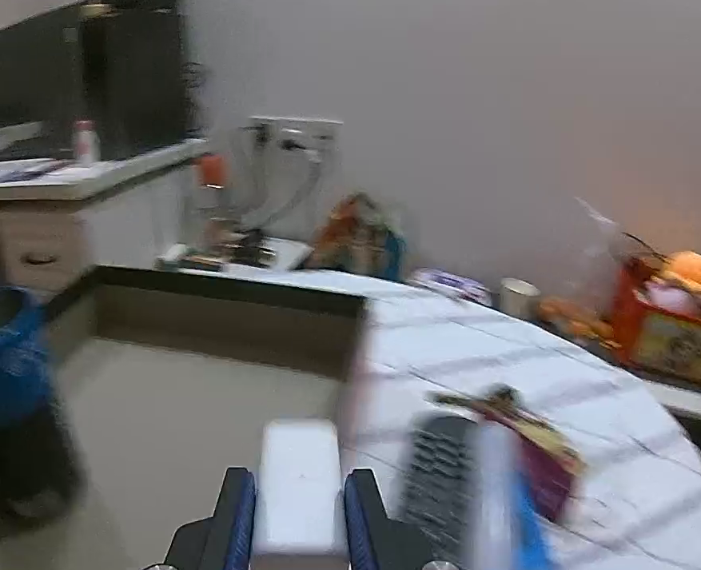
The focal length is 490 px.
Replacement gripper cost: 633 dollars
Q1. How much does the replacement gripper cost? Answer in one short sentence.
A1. The replacement gripper costs 633 dollars.

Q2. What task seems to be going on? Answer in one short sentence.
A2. The gripper is carrying a small block-shaped object over an open box.

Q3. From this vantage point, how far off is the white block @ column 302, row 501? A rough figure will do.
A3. 4 inches.

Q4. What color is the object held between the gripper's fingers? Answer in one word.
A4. White

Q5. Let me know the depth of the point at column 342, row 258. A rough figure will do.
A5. 49 inches.

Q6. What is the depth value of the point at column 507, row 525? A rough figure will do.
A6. 8 inches.

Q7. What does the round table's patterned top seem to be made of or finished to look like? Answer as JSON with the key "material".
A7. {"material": "marble"}

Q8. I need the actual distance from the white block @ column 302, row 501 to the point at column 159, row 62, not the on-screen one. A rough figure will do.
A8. 48 inches.

